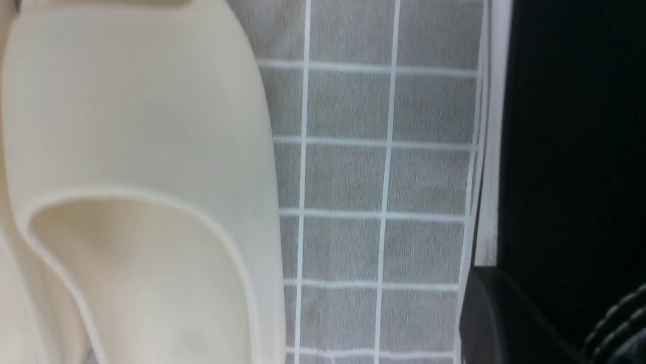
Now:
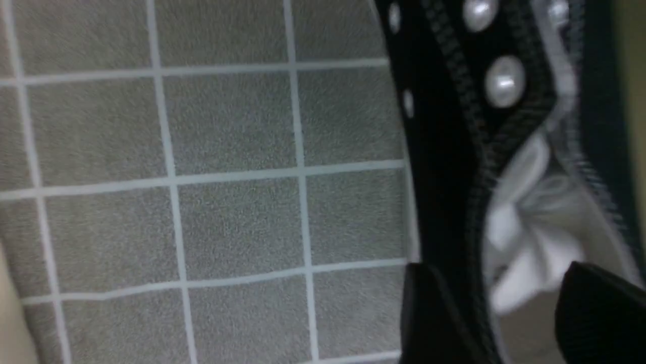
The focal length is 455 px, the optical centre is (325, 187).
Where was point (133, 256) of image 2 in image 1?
[352, 261]
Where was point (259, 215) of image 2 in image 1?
[437, 245]
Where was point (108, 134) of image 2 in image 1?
[350, 180]
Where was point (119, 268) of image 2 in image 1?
[342, 268]
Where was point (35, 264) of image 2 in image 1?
[291, 258]
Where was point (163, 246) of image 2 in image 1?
[372, 257]
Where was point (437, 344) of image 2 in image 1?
on the gripper
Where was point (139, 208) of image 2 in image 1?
[361, 230]
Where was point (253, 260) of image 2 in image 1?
[428, 275]
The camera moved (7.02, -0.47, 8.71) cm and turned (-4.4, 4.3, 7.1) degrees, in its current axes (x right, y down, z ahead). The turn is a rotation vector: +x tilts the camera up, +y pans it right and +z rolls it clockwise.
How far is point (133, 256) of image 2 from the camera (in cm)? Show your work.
In image 1: (352, 261)
Lens distortion: small
Corrected for the turn = (352, 261) rotated by (4.4, -4.3, -7.1) degrees = (324, 224)
Shift in x = 324 - 133 = 191 px
Pixels from centre = 324 - 325 = -1 px
Depth = (focal length × move right - pixels from centre × move ahead) / shift = (455 × 7.02 - (-1) × 8.71) / 191 = (3194.1 - (-8.71)) / 191 = 3202.81 / 191 = 16.8 cm
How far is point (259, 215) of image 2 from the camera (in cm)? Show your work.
In image 1: (437, 245)
Lens distortion: small
Corrected for the turn = (437, 245) rotated by (4.4, -4.3, -7.1) degrees = (405, 197)
Shift in x = 405 - 259 = 146 px
Pixels from centre = 405 - 325 = 80 px
Depth = (focal length × move right - pixels from centre × move ahead) / shift = (455 × 7.02 - 80 × 8.71) / 146 = (3194.1 - 696.8) / 146 = 2497.3 / 146 = 17.1 cm
